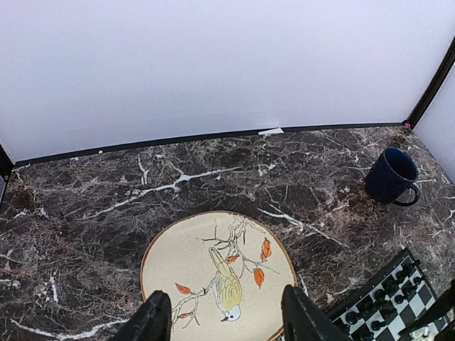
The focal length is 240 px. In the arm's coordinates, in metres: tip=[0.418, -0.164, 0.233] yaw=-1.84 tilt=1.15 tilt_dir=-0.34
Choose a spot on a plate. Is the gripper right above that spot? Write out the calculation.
Plate: pixel (226, 321)
Where the gripper would land: (202, 332)
Error right in the picture ~ 0.029 m
Error up in the picture ~ 0.014 m
Picture right, in the arm's axes = (cos(yaw), sin(yaw)) = (cos(-1.84), sin(-1.84)) = (-0.266, -0.964)
Picture up, in the arm's axes = (-sin(yaw), cos(yaw)) = (0.964, -0.266)
Move = error right * picture right + error up * picture up = 0.029 * (-0.266, -0.964) + 0.014 * (0.964, -0.266) = (0.006, -0.032) m
Target = tip + move = (0.418, -0.164) + (0.006, -0.032) = (0.424, -0.196) m
Distance to move = sqrt(0.006**2 + (-0.032)**2) = 0.033 m
Lined up (within 0.02 m)? 0.033 >= 0.02, so no
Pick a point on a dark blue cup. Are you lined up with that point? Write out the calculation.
Dark blue cup: pixel (392, 176)
Where the gripper would land: (202, 332)
Error right in the picture ~ 0.329 m
Error up in the picture ~ 0.214 m
Picture right, in the arm's axes = (cos(yaw), sin(yaw)) = (cos(-1.84), sin(-1.84)) = (-0.266, -0.964)
Picture up, in the arm's axes = (-sin(yaw), cos(yaw)) = (0.964, -0.266)
Move = error right * picture right + error up * picture up = 0.329 * (-0.266, -0.964) + 0.214 * (0.964, -0.266) = (0.119, -0.374) m
Target = tip + move = (0.418, -0.164) + (0.119, -0.374) = (0.537, -0.538) m
Distance to move = sqrt(0.119**2 + (-0.374)**2) = 0.392 m
Lined up (within 0.02 m)? 0.392 >= 0.02, so no
